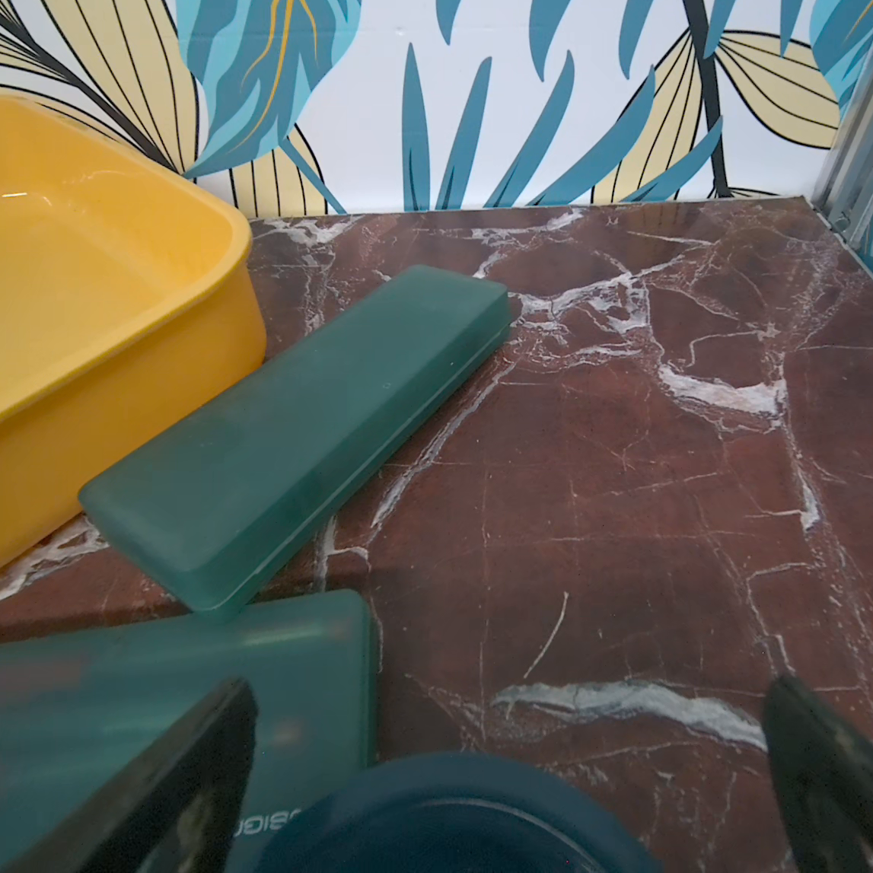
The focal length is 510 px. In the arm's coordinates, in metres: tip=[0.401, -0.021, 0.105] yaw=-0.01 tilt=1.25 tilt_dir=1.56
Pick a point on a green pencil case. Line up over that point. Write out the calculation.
Green pencil case: pixel (46, 711)
Going straight down, the gripper lands at: (509, 809)
Offset right in the picture: about -0.141 m
Offset up in the picture: about 0.018 m
Picture right, in the arm's axes = (cos(yaw), sin(yaw)) = (cos(-0.01), sin(-0.01)) = (1.000, -0.010)
Picture up, in the arm's axes = (-sin(yaw), cos(yaw)) = (0.010, 1.000)
Move = offset right * picture right + offset up * picture up = -0.141 * (1.000, -0.010) + 0.018 * (0.010, 1.000) = (-0.141, 0.019) m
Target = tip + move = (0.401, -0.021) + (-0.141, 0.019) = (0.260, -0.002) m
Length of the move = sqrt((-0.141)^2 + 0.019^2) = 0.142 m
Lined up before moving (within 0.02 m)? 0.142 >= 0.02, so no
